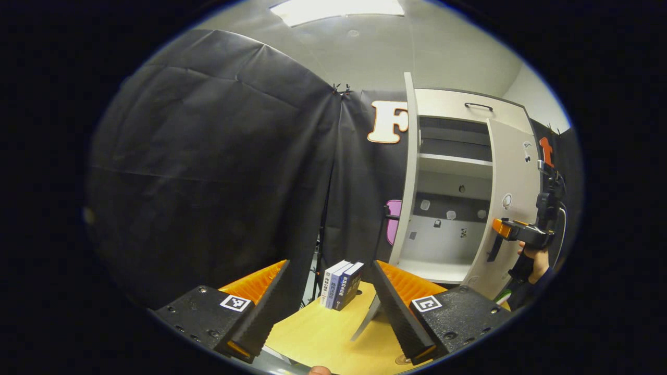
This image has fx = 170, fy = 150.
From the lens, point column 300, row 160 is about 26 in away.
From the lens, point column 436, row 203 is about 25 in away.
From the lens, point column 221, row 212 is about 16 in away.
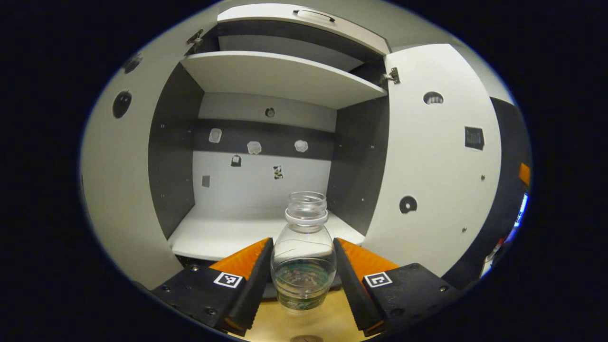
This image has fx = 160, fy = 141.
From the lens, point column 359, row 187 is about 16 in away.
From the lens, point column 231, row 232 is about 12 in away.
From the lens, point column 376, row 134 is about 14 in away.
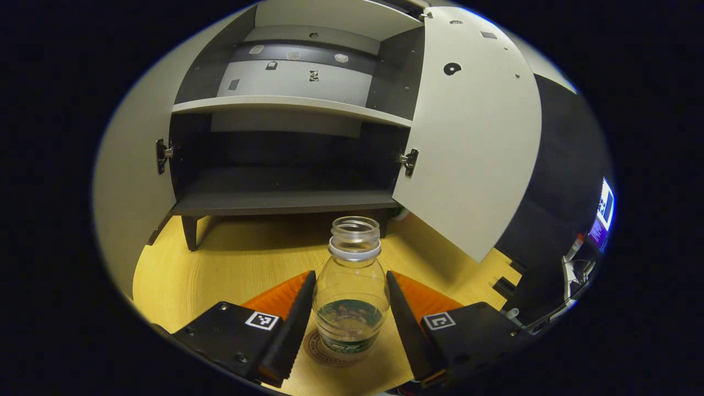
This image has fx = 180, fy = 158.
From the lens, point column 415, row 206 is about 12 in away.
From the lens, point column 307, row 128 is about 18 in away.
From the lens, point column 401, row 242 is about 16 in away.
